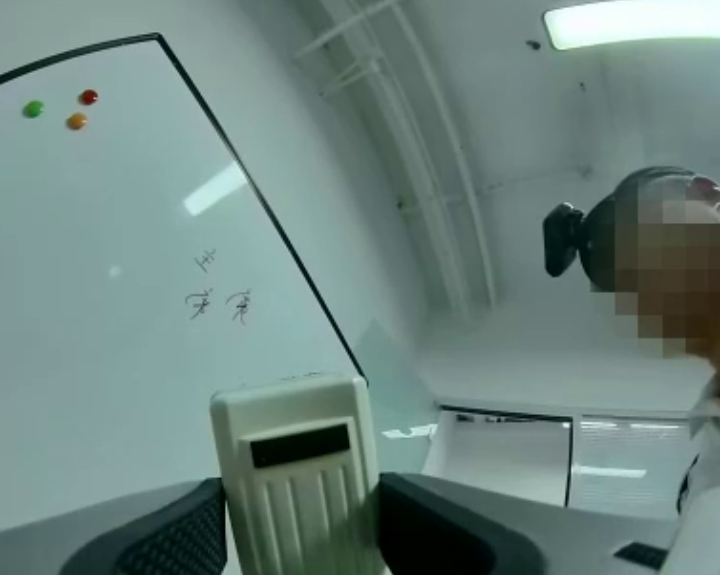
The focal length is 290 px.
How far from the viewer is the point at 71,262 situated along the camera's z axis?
1.033ft

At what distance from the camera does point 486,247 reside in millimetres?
2343

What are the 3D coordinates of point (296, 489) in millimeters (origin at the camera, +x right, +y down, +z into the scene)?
(-18, 63, 75)

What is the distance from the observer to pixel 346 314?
5.276 feet

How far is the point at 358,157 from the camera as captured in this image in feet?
6.596

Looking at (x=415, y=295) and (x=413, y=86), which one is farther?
(x=415, y=295)

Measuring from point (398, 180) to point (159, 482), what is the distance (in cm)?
248.8

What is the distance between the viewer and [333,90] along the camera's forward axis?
1.792 metres

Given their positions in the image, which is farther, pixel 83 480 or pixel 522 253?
pixel 522 253

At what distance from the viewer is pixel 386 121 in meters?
2.022

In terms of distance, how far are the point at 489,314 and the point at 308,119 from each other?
2.081 meters

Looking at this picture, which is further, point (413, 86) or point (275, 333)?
point (413, 86)

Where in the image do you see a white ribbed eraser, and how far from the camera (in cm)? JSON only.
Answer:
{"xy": [302, 516], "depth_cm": 7.2}

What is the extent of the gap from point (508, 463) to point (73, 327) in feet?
12.232

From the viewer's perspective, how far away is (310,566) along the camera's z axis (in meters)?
0.066

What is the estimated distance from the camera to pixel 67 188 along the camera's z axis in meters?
0.318

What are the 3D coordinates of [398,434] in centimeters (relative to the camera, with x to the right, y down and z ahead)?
(23.3, 78.9, 145.8)

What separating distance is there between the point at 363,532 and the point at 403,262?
7.874 feet
